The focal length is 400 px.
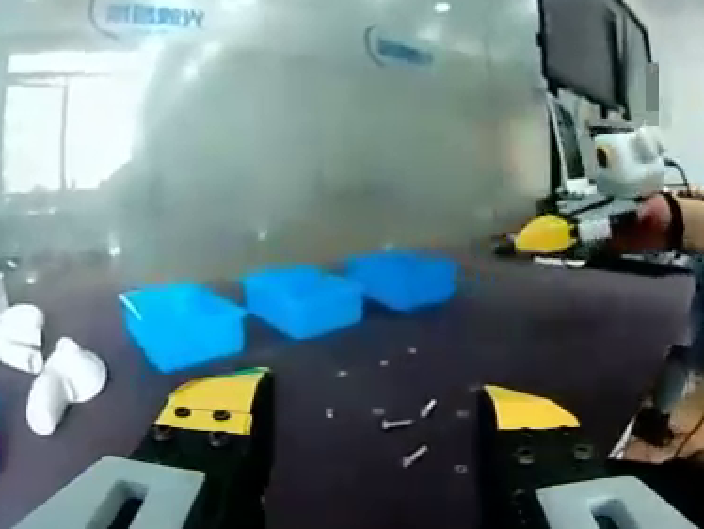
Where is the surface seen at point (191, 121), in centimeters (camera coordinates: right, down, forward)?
(-31.1, -26.4, 68.4)

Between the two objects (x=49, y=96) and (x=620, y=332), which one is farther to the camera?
(x=49, y=96)

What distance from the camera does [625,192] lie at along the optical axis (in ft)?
1.089

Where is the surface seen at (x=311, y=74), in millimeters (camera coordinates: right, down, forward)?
(-93, -417, 809)

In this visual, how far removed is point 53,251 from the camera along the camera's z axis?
0.577m

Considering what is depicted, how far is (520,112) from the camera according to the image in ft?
4.233

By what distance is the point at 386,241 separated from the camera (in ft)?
3.325

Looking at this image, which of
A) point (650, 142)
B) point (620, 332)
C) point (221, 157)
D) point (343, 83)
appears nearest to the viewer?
point (650, 142)

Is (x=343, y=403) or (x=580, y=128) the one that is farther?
(x=580, y=128)

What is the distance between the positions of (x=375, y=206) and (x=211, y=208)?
40.7 centimetres

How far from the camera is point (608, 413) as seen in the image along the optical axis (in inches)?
10.95

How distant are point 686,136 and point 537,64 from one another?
7.055 feet

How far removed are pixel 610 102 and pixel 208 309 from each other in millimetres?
1241

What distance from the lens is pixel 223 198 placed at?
753mm

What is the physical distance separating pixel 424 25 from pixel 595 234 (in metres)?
0.903

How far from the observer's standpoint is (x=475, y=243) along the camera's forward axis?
109.5 centimetres

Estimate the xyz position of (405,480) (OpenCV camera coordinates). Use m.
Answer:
(0.035, 0.150, 0.245)

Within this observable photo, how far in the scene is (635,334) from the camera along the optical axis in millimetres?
417

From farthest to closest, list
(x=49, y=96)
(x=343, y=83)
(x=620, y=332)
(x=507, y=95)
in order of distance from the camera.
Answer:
1. (x=507, y=95)
2. (x=343, y=83)
3. (x=49, y=96)
4. (x=620, y=332)

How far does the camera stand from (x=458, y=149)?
1.119 meters

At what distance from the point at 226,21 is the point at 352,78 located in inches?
13.02

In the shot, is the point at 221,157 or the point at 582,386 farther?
the point at 221,157

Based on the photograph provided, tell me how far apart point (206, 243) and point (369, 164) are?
43.3 cm
